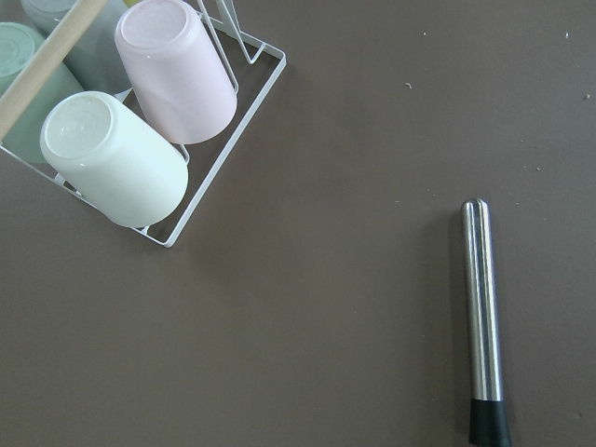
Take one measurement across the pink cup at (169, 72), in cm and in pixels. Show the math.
True span ≈ 6.2 cm
Endpoints: (134, 89), (215, 51)
Span in the image = √((215 − 134)² + (89 − 51)²) = 89 px
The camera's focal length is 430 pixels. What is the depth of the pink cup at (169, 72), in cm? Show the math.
Distance = focal length × true span / span in the image = 430 × 6.2 / 89 = 30.0 cm
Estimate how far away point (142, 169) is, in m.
0.285
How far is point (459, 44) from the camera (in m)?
0.451
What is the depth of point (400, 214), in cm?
41.0
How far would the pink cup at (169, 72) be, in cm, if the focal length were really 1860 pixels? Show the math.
Distance = focal length × true span / span in the image = 1860 × 6.2 / 89 = 129.6 cm
